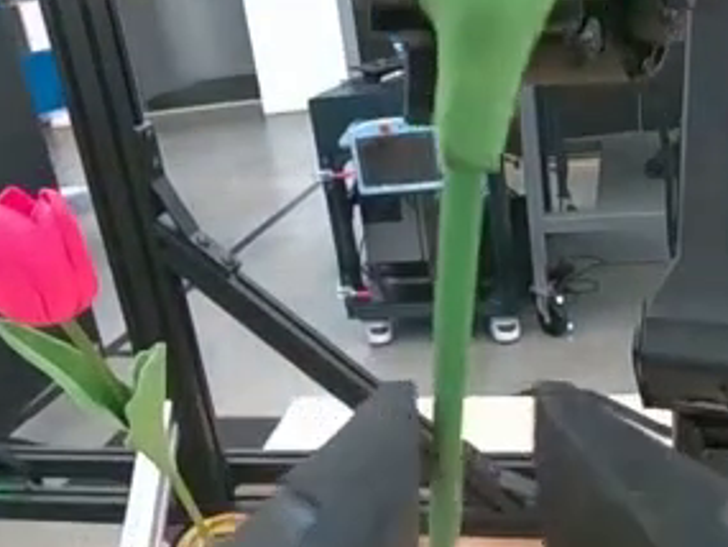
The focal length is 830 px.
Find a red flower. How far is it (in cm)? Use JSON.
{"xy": [26, 244], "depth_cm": 26.3}
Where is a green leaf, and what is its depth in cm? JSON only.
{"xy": [44, 351], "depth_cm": 30.5}
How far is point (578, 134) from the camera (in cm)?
327.5
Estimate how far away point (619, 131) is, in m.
3.311
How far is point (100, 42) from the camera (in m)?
0.496
